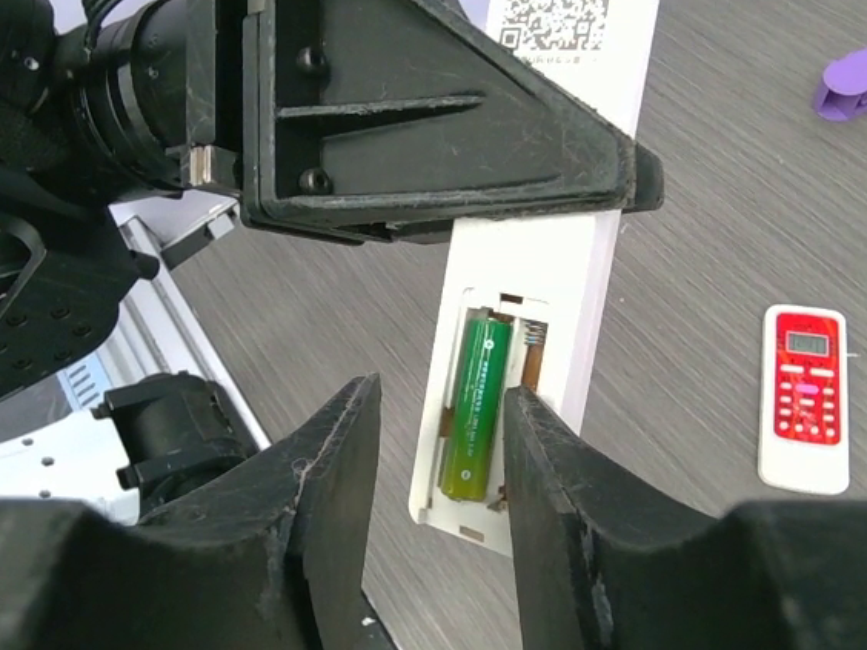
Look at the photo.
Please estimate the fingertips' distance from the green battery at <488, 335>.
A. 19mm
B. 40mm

A.

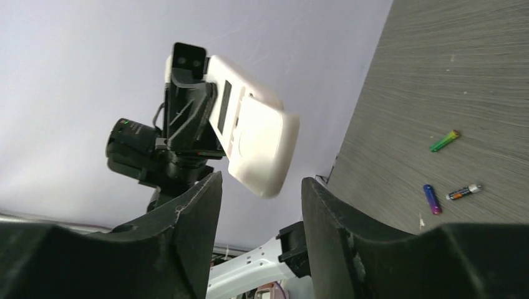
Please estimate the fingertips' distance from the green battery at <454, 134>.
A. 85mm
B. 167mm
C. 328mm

C.

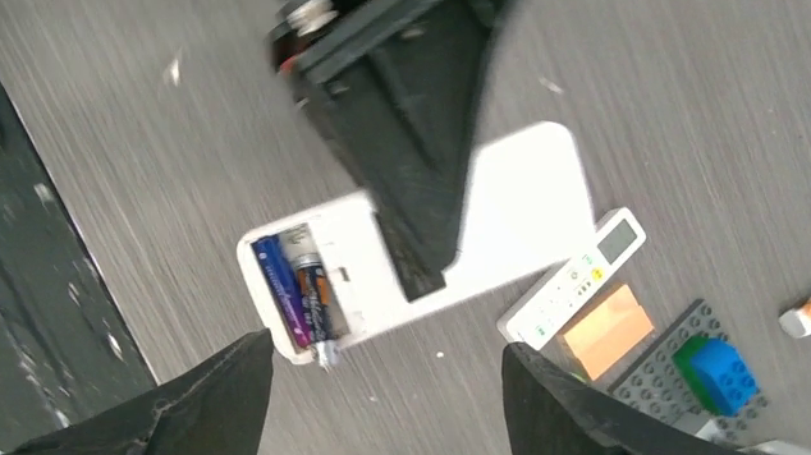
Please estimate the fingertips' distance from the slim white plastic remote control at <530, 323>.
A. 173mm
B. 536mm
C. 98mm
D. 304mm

D.

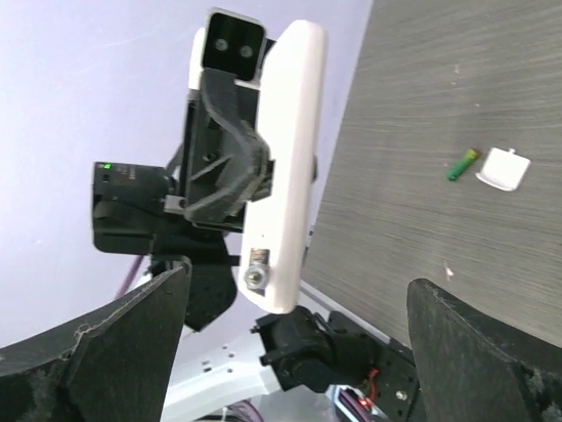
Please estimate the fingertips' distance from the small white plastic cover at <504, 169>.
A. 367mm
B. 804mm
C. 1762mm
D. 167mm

A.

